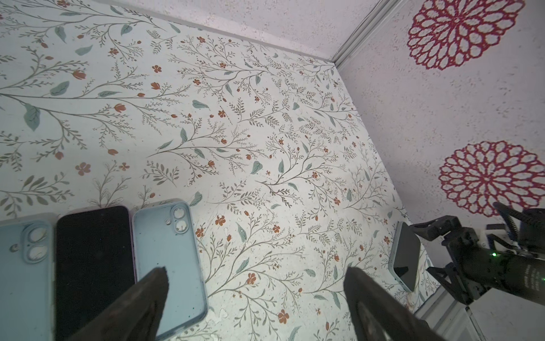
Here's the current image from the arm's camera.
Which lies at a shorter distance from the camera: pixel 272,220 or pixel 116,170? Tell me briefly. Should be pixel 116,170.
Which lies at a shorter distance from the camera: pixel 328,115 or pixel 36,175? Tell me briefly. Should be pixel 36,175.
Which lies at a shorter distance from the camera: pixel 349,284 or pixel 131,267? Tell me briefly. Should be pixel 349,284.
